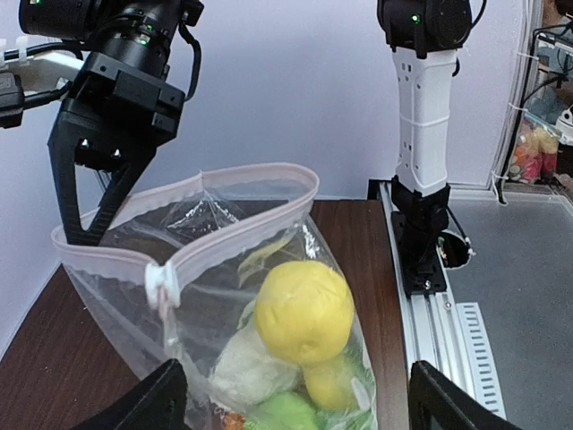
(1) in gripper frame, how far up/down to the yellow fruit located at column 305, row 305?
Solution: The up/down offset of the yellow fruit located at column 305, row 305 from the tool axis, in the end effector's frame, is 3.9 centimetres down.
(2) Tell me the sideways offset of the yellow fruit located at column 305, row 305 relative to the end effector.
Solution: Relative to the jaws, the side-to-side position of the yellow fruit located at column 305, row 305 is 0.5 centimetres to the right.
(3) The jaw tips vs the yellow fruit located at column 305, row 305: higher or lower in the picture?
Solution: The jaw tips are lower in the picture.
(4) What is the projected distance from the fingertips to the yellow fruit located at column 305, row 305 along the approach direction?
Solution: The approach depth from the fingertips to the yellow fruit located at column 305, row 305 is about 8.8 centimetres.
